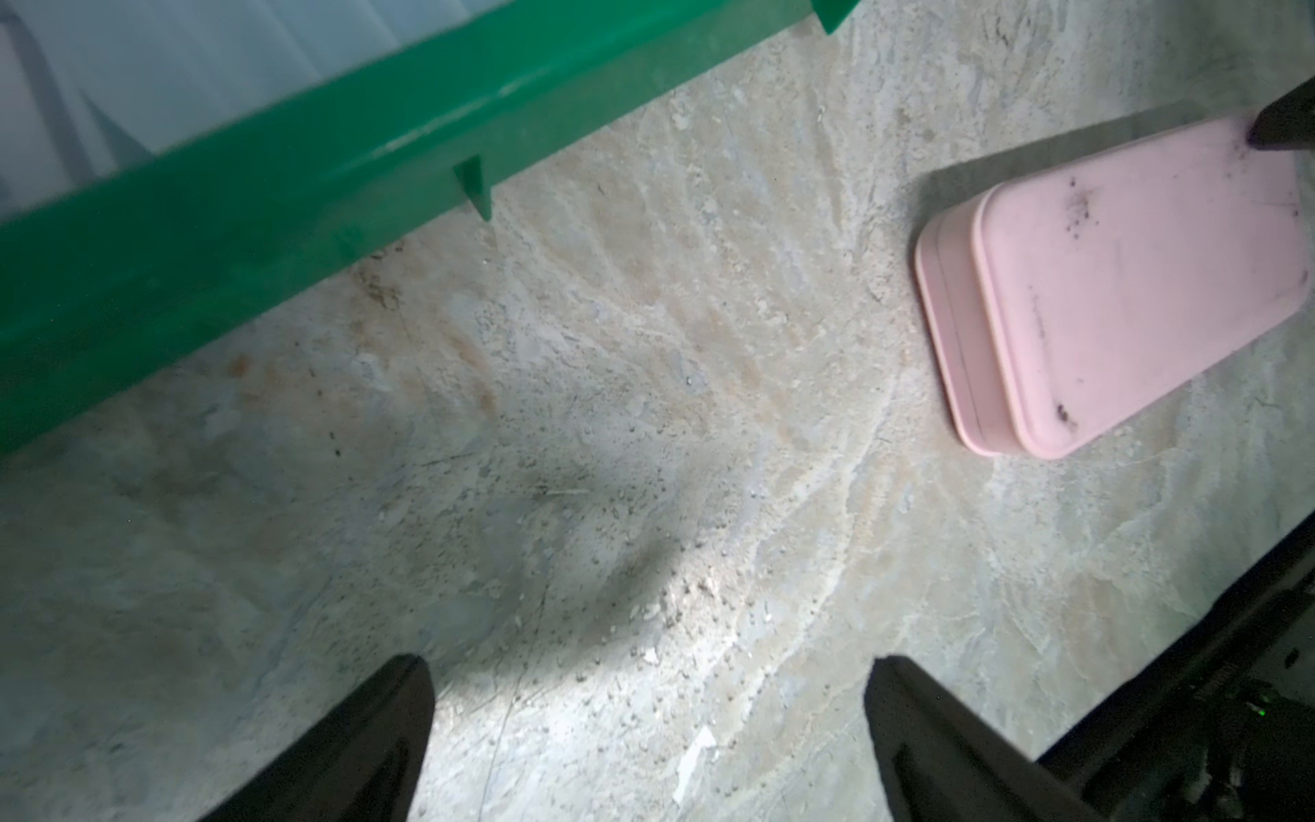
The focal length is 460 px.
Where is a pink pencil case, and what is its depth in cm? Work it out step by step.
Position in the image: (1103, 275)
Edges: (1082, 159), (1158, 397)
Size in the image = √((1158 - 1082)² + (397 - 159)²) = 250 px
Physical size ≈ 8.6 cm
Distance from the camera = focal length × physical size / size in the image = 460 × 8.6 / 250 = 15.8 cm
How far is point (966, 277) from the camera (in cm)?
15.1
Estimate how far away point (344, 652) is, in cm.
11.8
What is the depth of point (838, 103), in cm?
16.4
